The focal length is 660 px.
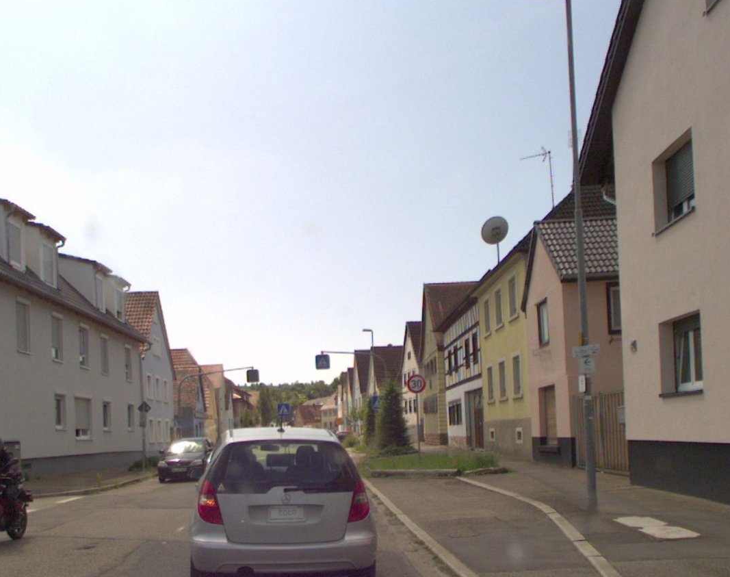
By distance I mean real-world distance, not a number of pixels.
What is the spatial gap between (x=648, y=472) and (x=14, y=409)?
1837 centimetres

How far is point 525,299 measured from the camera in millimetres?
23443

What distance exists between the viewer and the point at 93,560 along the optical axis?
7183 mm

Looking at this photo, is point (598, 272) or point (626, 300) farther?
point (598, 272)

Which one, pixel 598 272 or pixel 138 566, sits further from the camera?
pixel 598 272

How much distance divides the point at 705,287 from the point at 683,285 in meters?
0.64

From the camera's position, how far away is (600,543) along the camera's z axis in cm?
782

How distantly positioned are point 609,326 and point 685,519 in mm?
11018

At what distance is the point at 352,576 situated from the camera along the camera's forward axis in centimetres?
593

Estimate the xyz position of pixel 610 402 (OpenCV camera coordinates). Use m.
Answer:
(5.70, 2.75, 16.32)

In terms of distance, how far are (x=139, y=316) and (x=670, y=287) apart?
1250 inches

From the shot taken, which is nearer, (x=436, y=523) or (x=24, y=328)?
(x=436, y=523)

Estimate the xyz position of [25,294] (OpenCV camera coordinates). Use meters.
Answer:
(-11.78, 0.16, 22.11)

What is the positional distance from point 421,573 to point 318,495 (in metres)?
1.81

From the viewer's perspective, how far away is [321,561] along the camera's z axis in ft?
18.1

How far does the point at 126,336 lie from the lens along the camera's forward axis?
104ft

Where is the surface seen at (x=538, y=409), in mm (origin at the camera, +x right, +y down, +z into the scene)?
(5443, 3928, 21853)

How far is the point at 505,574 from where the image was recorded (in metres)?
6.50

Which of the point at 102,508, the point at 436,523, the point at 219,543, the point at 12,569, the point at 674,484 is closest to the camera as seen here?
the point at 219,543

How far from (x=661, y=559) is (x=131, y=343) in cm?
3071

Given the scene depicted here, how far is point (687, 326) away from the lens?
475 inches

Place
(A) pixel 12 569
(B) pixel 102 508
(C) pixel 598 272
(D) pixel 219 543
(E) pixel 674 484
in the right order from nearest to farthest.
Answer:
(D) pixel 219 543 → (A) pixel 12 569 → (E) pixel 674 484 → (B) pixel 102 508 → (C) pixel 598 272

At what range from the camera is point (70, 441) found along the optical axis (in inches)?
952
